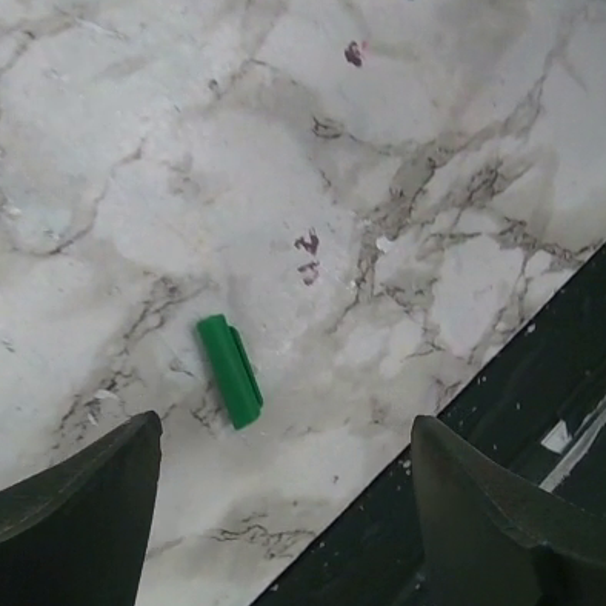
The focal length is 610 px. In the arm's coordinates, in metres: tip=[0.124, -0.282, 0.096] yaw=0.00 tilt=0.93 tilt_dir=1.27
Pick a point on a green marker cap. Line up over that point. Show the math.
Green marker cap: at (220, 337)
Spot straight below the gripper: (212, 401)
Error right in the image ≈ 0.002 m
Error up in the image ≈ 0.024 m
Image right, in the arm's axes = (cos(yaw), sin(yaw)) = (cos(0.00), sin(0.00)) = (1.000, 0.000)
Image up, in the arm's axes = (-sin(yaw), cos(yaw)) = (0.000, 1.000)
Move = error right × image right + error up × image up = 0.002 × (1.000, 0.000) + 0.024 × (0.000, 1.000) = (0.002, 0.024) m
Target = tip + move = (0.124, -0.282) + (0.002, 0.024) = (0.126, -0.258) m
Distance to move = √(0.002² + 0.024²) = 0.024 m
Lined up before moving (within 0.02 m)? 0.024 ≥ 0.02, so no
